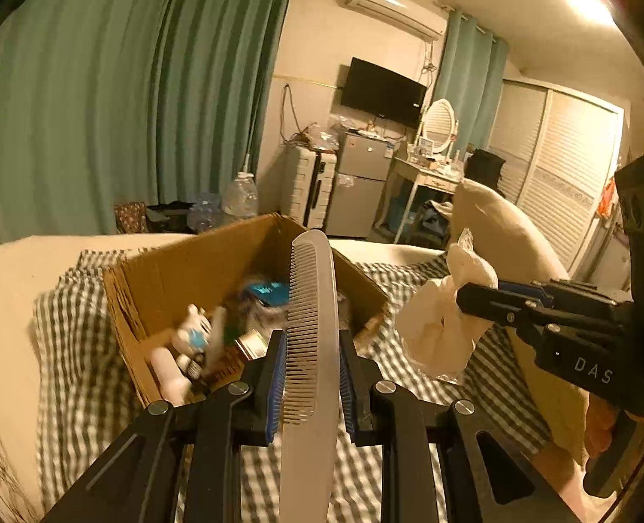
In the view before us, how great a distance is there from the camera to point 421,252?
2.367 ft

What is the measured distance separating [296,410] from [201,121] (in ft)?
7.000

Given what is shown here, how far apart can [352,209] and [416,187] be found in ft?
1.773

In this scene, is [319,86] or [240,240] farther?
[319,86]

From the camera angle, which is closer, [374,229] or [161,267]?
[161,267]

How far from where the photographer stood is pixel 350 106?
1.817 meters

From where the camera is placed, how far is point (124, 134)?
47.04 inches

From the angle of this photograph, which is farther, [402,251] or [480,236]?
[402,251]

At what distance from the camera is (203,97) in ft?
5.120

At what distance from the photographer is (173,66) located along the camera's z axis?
4.308ft

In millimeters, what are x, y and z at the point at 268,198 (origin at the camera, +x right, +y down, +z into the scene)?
(-439, -531, 2128)

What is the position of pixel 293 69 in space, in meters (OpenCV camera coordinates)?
(-0.197, -1.459, 1.606)

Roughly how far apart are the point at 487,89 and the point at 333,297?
3.009 m

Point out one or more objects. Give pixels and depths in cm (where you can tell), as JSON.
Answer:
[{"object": "open cardboard box", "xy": [200, 260], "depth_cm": 32.5}, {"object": "checkered blanket", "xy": [84, 364]}, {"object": "white comb", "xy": [309, 321], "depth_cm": 12.3}]

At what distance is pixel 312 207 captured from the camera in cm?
183.4

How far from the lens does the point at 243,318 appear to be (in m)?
0.344

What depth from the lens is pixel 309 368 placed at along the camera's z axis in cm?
11.0

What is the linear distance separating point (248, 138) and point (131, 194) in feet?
3.258
